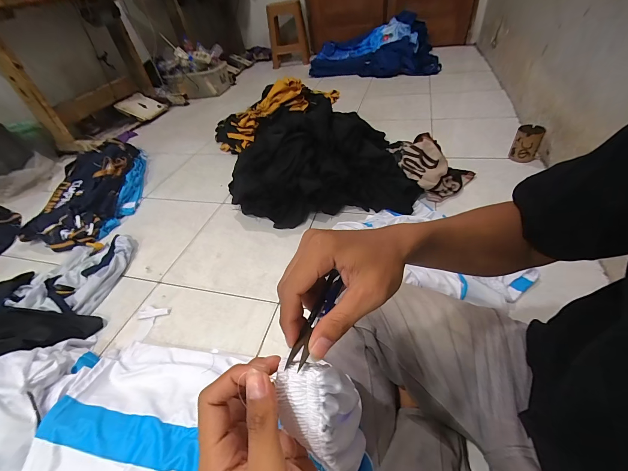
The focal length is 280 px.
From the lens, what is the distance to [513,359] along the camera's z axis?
0.407m

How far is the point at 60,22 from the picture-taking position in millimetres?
1398

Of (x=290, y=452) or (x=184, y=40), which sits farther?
(x=184, y=40)

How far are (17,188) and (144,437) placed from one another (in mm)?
1472

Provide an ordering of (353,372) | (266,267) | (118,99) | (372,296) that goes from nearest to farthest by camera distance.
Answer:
(372,296) < (353,372) < (266,267) < (118,99)

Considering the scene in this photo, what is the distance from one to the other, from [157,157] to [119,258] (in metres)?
0.877

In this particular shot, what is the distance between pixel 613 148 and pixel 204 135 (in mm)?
1824

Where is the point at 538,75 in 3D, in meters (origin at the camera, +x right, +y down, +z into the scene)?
(0.820, -0.582, 1.017)

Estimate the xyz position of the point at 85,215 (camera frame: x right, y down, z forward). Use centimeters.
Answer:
(-82.3, -7.2, 100.4)

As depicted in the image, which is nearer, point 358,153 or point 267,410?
point 267,410

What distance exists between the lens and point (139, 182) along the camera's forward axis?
49.32 inches

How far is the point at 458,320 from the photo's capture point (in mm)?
457

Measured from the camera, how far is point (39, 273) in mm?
926

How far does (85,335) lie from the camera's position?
70.7 cm

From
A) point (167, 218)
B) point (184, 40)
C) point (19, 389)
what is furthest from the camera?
point (184, 40)

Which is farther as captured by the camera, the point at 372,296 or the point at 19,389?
the point at 19,389

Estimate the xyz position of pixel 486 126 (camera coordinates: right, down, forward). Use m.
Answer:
(0.744, -0.470, 1.198)

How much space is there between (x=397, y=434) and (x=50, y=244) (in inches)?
48.13

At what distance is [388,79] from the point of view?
69.84 inches

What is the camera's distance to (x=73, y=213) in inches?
39.29

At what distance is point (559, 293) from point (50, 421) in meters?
1.067

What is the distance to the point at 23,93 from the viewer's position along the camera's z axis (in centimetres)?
133.8

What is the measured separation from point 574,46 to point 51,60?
2.341m
